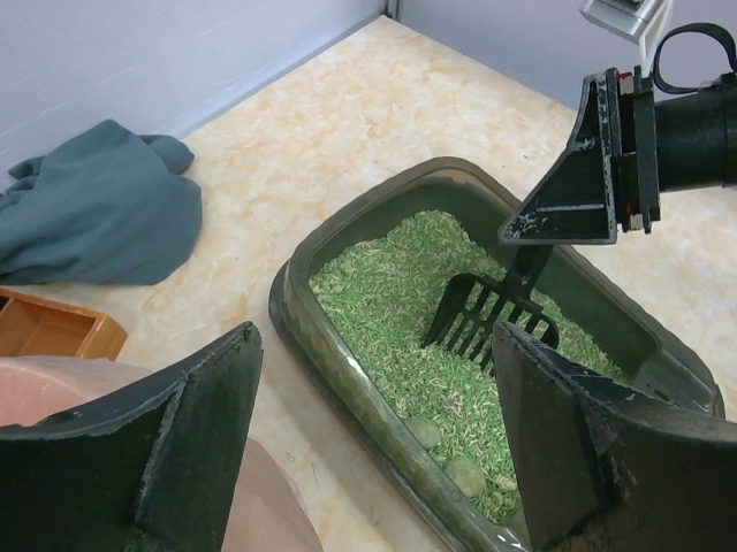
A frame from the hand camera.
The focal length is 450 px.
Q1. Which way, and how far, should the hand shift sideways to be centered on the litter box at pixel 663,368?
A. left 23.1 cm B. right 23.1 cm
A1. B.

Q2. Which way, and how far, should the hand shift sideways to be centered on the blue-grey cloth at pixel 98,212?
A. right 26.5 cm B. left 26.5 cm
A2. B.

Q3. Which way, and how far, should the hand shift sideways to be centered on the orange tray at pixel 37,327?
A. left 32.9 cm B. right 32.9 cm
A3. A.

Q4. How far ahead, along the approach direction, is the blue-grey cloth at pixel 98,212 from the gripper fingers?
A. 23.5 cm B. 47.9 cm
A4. A.

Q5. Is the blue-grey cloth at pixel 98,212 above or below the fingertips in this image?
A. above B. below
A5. A.

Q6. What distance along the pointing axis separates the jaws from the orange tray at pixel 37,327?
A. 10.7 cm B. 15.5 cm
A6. B.

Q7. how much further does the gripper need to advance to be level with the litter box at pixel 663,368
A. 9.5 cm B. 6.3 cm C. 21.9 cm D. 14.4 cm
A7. A.

